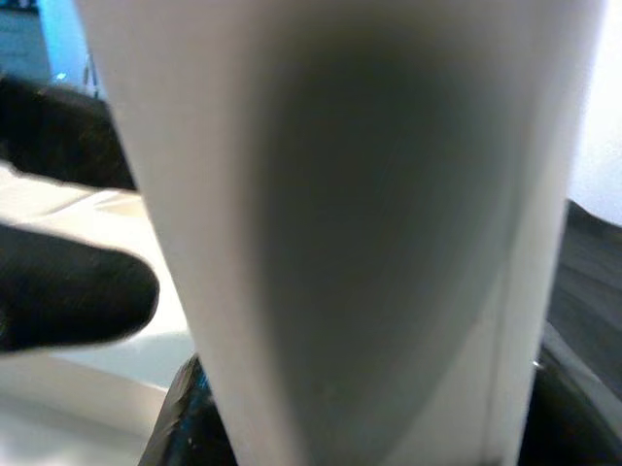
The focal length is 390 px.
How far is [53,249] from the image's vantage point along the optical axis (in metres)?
0.072

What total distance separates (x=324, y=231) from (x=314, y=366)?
1.9 cm

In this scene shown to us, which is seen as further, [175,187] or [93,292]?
[93,292]

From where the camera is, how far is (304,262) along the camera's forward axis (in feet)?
0.149

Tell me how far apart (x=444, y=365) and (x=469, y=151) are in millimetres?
29

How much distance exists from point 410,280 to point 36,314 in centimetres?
6.3

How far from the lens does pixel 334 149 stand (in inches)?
1.59

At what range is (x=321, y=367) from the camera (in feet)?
0.167

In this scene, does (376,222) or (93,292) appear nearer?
(376,222)

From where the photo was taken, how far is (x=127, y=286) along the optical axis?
0.080 metres

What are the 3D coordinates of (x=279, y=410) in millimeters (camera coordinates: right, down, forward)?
(-5, 26, 55)

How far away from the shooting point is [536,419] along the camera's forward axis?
6.1 centimetres

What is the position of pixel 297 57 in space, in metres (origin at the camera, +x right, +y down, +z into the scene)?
(-0.001, -0.017, 0.038)

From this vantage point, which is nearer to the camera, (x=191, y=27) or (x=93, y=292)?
(x=191, y=27)

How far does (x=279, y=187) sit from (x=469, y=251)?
0.95 inches

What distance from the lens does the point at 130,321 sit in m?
0.078

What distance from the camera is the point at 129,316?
7.8cm

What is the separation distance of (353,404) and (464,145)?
0.036 metres

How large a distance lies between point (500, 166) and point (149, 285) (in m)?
0.072

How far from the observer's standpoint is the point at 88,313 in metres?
0.072

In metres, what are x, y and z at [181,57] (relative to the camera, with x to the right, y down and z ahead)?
(-0.014, -0.018, 0.041)
